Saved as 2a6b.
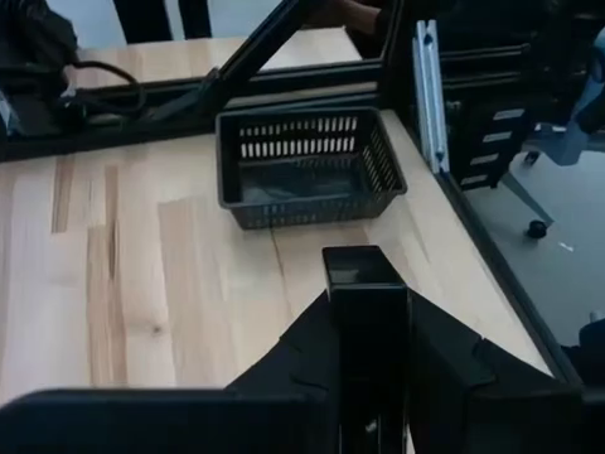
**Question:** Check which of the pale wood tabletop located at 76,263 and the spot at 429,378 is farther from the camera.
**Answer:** pale wood tabletop located at 76,263

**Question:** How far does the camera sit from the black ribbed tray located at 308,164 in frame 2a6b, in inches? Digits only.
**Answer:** 16

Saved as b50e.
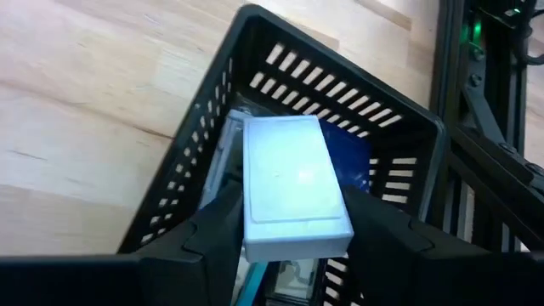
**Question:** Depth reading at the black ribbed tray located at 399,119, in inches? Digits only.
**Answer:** 6

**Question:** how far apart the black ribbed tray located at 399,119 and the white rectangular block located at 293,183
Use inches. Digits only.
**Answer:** 3

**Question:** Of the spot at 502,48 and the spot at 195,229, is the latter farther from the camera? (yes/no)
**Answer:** No

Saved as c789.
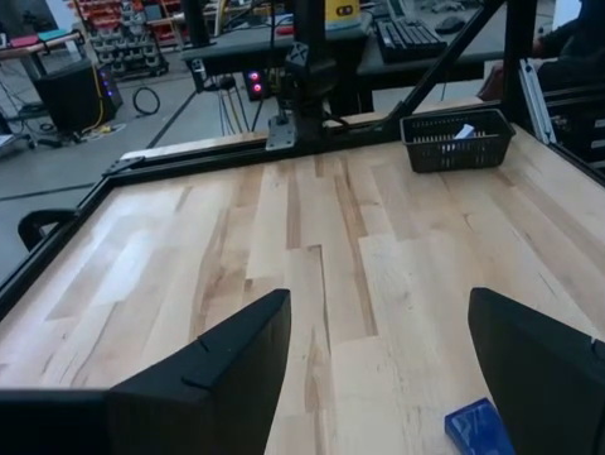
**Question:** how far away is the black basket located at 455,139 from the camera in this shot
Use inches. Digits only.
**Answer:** 22

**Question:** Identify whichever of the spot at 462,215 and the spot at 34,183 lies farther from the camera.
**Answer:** spot at 34,183

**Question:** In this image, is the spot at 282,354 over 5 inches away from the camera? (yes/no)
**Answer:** No

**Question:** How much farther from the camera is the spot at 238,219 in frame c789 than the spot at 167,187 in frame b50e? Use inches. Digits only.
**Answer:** 19

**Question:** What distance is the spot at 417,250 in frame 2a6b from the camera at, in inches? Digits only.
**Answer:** 14

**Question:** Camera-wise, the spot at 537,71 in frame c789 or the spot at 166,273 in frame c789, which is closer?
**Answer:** spot at 166,273 in frame c789

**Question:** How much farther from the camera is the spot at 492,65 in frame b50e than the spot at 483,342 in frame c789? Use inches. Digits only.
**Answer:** 5

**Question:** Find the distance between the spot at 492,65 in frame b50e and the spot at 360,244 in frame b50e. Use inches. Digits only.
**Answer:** 9

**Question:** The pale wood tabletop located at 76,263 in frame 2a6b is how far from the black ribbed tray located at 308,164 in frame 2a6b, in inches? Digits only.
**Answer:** 9

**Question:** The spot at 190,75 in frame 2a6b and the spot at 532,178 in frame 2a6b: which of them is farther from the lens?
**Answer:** spot at 532,178 in frame 2a6b

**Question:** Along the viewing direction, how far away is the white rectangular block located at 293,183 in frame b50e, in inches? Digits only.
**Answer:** 4

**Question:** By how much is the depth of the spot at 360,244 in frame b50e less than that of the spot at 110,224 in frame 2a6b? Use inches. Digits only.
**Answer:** 11

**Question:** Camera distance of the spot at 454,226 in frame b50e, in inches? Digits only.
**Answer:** 7

